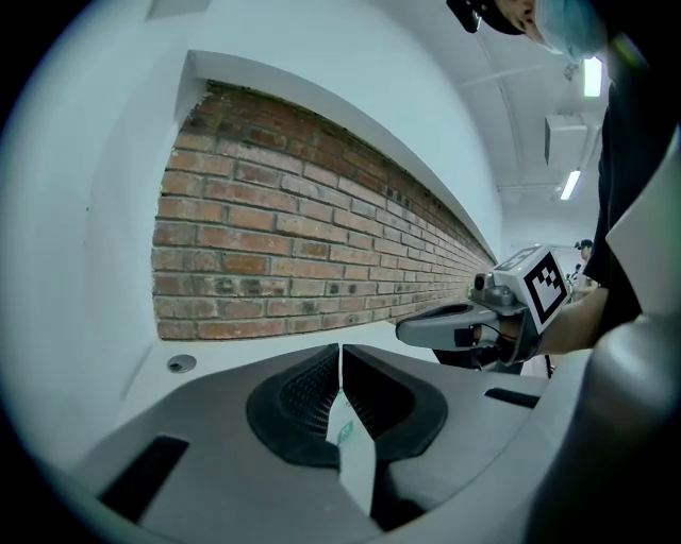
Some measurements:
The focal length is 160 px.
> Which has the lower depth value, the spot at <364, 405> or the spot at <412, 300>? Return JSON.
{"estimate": "spot at <364, 405>"}
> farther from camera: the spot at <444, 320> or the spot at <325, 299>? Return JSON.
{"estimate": "spot at <325, 299>"}
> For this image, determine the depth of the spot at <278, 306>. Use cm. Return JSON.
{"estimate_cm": 43.8}
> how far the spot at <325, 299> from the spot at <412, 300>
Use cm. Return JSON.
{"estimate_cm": 55.6}
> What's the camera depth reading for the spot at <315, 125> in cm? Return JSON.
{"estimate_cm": 41.7}
